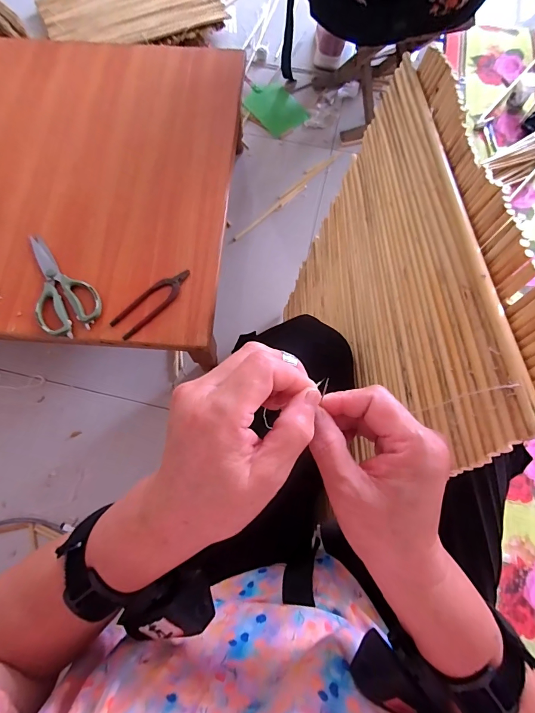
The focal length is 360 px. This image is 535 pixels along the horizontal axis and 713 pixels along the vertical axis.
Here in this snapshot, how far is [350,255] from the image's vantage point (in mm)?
497

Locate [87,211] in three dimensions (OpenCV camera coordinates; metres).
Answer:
(-0.333, -0.268, 0.668)

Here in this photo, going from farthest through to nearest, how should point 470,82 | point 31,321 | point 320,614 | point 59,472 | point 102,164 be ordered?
1. point 470,82
2. point 59,472
3. point 102,164
4. point 31,321
5. point 320,614

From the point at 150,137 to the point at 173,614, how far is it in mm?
793

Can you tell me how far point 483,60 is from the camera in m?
1.090

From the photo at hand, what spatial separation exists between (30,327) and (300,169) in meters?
0.814

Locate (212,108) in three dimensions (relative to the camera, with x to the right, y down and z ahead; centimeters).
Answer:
(-11.3, -50.7, 73.9)

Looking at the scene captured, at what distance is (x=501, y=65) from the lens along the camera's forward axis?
1.073 metres

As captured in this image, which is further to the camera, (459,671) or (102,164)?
(102,164)

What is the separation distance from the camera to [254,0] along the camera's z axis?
47.26 inches

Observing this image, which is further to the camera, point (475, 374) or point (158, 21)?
point (158, 21)

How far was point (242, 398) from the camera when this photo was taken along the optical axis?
0.573ft

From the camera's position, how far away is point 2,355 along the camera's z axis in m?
0.845

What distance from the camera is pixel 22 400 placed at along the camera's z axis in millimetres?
803

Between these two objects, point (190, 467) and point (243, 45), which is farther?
point (243, 45)

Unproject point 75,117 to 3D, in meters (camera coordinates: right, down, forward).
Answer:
(-0.391, -0.488, 0.736)

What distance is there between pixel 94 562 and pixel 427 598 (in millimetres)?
196

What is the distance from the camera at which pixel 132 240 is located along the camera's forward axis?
2.161ft

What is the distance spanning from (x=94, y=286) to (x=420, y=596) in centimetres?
61.5

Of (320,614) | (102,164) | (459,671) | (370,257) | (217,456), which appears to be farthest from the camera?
(102,164)

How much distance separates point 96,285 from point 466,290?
22.36 inches

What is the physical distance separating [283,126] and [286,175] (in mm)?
133

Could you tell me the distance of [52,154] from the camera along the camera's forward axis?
2.302ft
